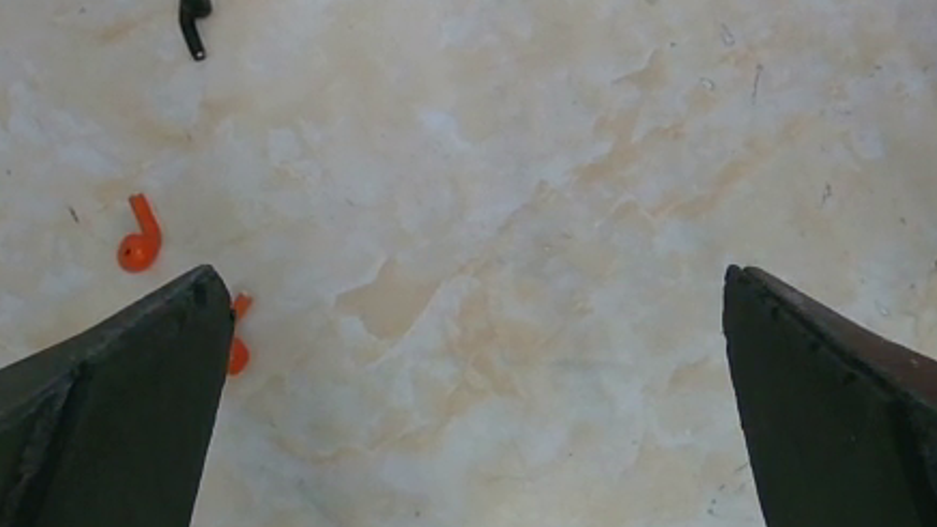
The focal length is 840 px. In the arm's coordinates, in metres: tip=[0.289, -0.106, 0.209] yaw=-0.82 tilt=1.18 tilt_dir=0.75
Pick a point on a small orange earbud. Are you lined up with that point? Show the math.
Small orange earbud: at (140, 250)
Going straight down, the gripper lands at: (477, 378)
Gap right in the picture ~ -0.135 m
Gap up in the picture ~ 0.049 m
Picture right, in the arm's axes = (cos(yaw), sin(yaw)) = (cos(-0.82), sin(-0.82)) = (0.682, -0.731)
Picture up, in the arm's axes = (-sin(yaw), cos(yaw)) = (0.731, 0.682)
Move = gap right * picture right + gap up * picture up = -0.135 * (0.682, -0.731) + 0.049 * (0.731, 0.682) = (-0.056, 0.132) m
New position = tip + move = (0.289, -0.106) + (-0.056, 0.132) = (0.233, 0.026) m
Distance to move = sqrt((-0.056)**2 + 0.132**2) = 0.143 m
Lined up (within 0.02 m)? 0.143 >= 0.02, so no
